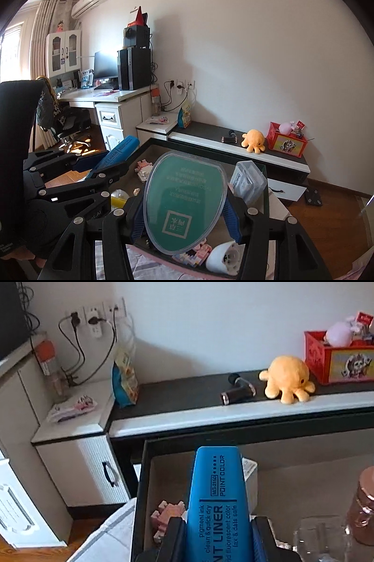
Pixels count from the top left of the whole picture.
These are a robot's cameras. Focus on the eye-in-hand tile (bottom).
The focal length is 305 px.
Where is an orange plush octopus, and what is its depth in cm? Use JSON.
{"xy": [289, 380], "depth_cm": 101.5}
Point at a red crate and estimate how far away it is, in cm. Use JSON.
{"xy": [347, 355], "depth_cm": 106.2}
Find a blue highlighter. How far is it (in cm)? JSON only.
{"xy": [219, 533], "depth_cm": 10.8}
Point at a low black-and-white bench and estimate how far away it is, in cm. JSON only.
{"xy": [262, 409], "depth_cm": 100.7}
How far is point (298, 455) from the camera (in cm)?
30.2
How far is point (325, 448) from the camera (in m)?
0.302
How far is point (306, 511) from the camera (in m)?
0.262
